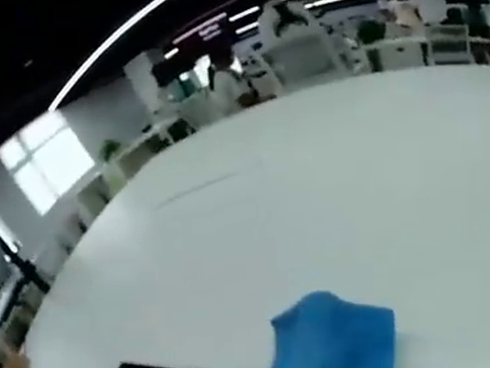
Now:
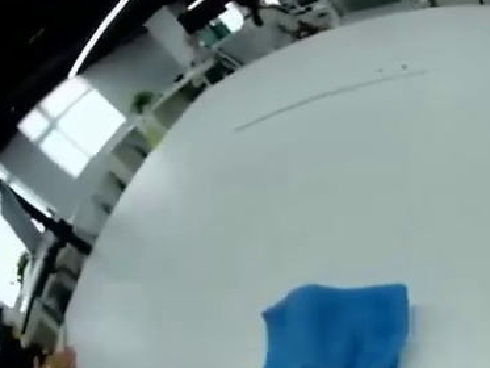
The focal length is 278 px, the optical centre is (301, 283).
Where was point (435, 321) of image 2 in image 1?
[180, 333]
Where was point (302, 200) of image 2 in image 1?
[157, 268]
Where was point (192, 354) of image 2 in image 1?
[92, 353]
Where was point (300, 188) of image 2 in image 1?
[159, 260]
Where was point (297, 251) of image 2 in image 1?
[144, 298]
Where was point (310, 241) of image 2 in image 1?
[151, 292]
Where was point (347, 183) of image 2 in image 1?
[178, 257]
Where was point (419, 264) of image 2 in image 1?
[185, 304]
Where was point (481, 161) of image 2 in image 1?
[248, 237]
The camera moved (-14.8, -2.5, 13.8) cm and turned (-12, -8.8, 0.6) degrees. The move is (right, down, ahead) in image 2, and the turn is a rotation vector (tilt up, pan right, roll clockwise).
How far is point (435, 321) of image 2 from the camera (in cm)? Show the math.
Same point in image 1: (180, 333)
Lens distortion: too large to triangulate
Depth by eye ~ 13.3 cm
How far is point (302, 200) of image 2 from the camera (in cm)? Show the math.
Same point in image 1: (157, 268)
Lens distortion: too large to triangulate
Depth by eye ~ 22.7 cm
